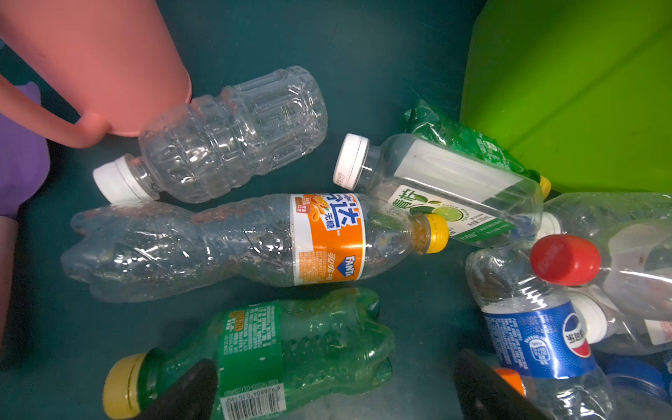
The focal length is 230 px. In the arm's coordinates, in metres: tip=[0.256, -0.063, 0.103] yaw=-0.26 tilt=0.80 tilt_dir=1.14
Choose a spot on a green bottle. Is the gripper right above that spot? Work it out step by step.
Green bottle: pixel (292, 352)
Spot straight below the gripper: (316, 351)
Gap right in the image ≈ -0.014 m
Gap up in the image ≈ 0.001 m
Image right, in the arm's axes = (cos(yaw), sin(yaw)) = (cos(-0.26), sin(-0.26)) = (0.966, -0.257)
Image up, in the arm's axes = (-sin(yaw), cos(yaw)) = (0.257, 0.966)
Move = gap right * image right + gap up * image up = -0.014 * (0.966, -0.257) + 0.001 * (0.257, 0.966) = (-0.013, 0.005) m
Target = tip + move = (0.256, -0.063) + (-0.013, 0.005) = (0.243, -0.058) m
Length of the move = sqrt((-0.013)^2 + 0.005^2) = 0.014 m
Lined up (within 0.02 m)? 0.014 < 0.02, so yes
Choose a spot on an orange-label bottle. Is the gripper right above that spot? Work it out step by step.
Orange-label bottle: pixel (327, 216)
Spot straight below the gripper: (316, 351)
Gap right in the image ≈ 0.005 m
Gap up in the image ≈ 0.073 m
Image right, in the arm's axes = (cos(yaw), sin(yaw)) = (cos(-0.26), sin(-0.26)) = (0.966, -0.257)
Image up, in the arm's axes = (-sin(yaw), cos(yaw)) = (0.257, 0.966)
Move = gap right * image right + gap up * image up = 0.005 * (0.966, -0.257) + 0.073 * (0.257, 0.966) = (0.024, 0.069) m
Target = tip + move = (0.256, -0.063) + (0.024, 0.069) = (0.280, 0.006) m
Length of the move = sqrt(0.024^2 + 0.069^2) = 0.073 m
Lined up (within 0.02 m)? 0.073 >= 0.02, so no
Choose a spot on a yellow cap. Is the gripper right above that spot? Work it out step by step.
Yellow cap: pixel (120, 390)
Spot straight below the gripper: (316, 351)
Gap right in the image ≈ -0.101 m
Gap up in the image ≈ -0.017 m
Image right, in the arm's axes = (cos(yaw), sin(yaw)) = (cos(-0.26), sin(-0.26)) = (0.966, -0.257)
Image up, in the arm's axes = (-sin(yaw), cos(yaw)) = (0.257, 0.966)
Move = gap right * image right + gap up * image up = -0.101 * (0.966, -0.257) + (-0.017) * (0.257, 0.966) = (-0.102, 0.010) m
Target = tip + move = (0.256, -0.063) + (-0.102, 0.010) = (0.154, -0.053) m
Length of the move = sqrt((-0.102)^2 + 0.010^2) = 0.102 m
Lined up (within 0.02 m)? 0.102 >= 0.02, so no
